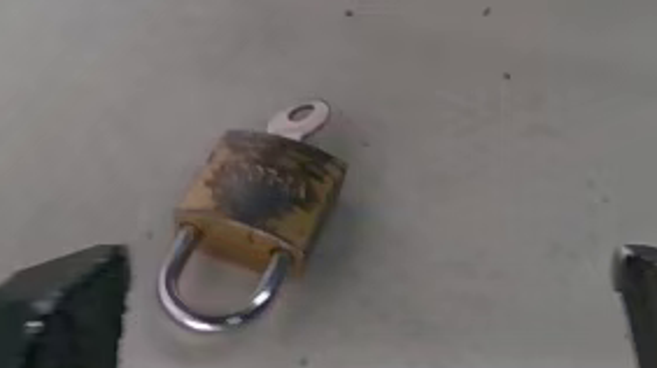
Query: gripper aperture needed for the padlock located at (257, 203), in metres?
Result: The padlock located at (257, 203): about 0.023 metres.
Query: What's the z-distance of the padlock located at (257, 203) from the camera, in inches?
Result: It's roughly 6.1 inches from the lens.
